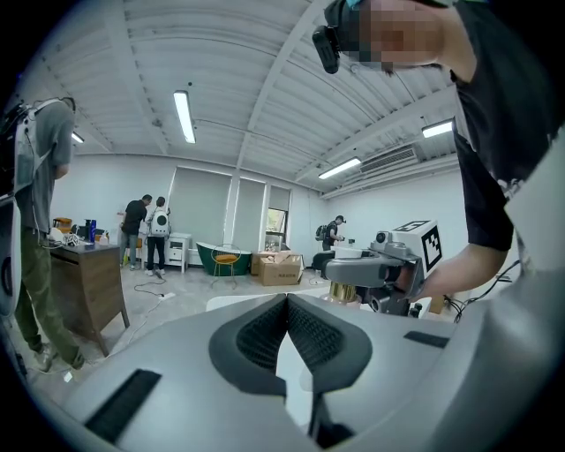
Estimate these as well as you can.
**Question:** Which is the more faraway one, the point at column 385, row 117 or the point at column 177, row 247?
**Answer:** The point at column 177, row 247.

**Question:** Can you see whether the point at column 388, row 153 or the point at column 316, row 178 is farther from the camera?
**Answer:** The point at column 316, row 178.

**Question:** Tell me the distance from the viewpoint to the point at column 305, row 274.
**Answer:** Roughly 3.67 m.

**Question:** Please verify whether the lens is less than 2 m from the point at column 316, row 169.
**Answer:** No.

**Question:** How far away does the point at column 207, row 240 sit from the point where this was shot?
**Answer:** Roughly 3.22 m.

